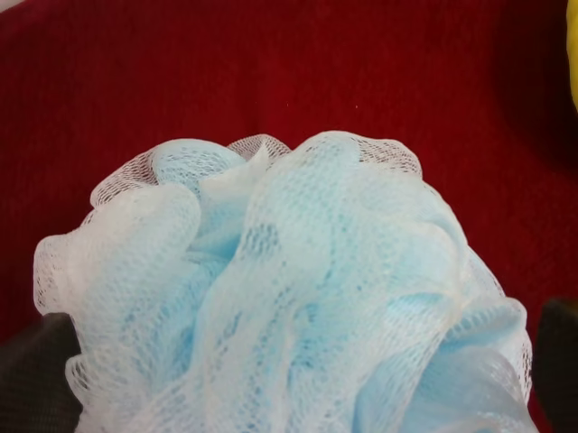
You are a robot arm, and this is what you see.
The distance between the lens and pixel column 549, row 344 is 4 inches.
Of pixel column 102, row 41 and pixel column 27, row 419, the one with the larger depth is pixel column 102, row 41.
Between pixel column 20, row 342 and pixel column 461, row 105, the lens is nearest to pixel column 20, row 342.
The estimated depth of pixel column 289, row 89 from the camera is 9 inches.
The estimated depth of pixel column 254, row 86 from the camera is 9 inches.
